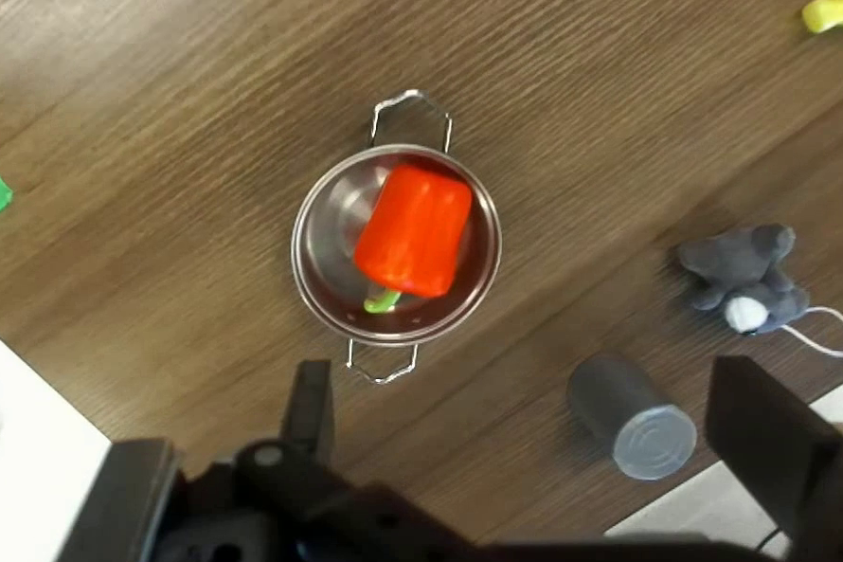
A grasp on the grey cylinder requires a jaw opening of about 0.041 metres.
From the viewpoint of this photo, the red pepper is 0.317 metres away.
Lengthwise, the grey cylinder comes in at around 0.076 metres.
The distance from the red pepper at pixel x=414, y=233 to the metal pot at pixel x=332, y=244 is 0.049 metres.
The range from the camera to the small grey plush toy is 0.360 metres.
